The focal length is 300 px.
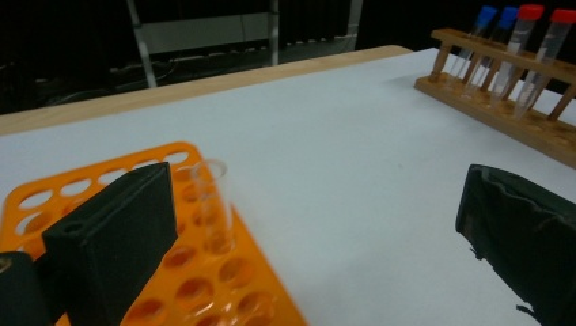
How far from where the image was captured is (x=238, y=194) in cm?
26.4

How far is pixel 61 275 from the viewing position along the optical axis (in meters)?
0.058

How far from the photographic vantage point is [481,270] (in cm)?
21.5

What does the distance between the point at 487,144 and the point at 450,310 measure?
230 mm

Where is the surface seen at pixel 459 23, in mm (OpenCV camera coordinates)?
(613, -500, 1044)

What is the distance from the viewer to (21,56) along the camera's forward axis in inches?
58.70

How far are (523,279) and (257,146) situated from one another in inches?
10.80

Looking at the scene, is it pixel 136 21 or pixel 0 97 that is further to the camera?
pixel 136 21

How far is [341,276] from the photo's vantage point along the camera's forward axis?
20.7cm

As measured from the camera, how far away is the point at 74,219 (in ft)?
0.198

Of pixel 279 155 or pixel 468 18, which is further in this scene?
pixel 468 18

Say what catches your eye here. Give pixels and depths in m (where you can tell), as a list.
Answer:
- clear tube (212, 204)
- orange rack (205, 285): 0.149 m

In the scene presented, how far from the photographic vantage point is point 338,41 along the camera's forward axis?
261.4 cm

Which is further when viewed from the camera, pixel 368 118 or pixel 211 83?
pixel 211 83

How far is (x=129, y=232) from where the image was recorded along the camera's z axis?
0.226 feet

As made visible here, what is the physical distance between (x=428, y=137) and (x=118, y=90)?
6.092 ft

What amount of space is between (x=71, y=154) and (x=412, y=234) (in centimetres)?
33.3

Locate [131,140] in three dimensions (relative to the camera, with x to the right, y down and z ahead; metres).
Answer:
(-0.171, -0.025, 0.320)
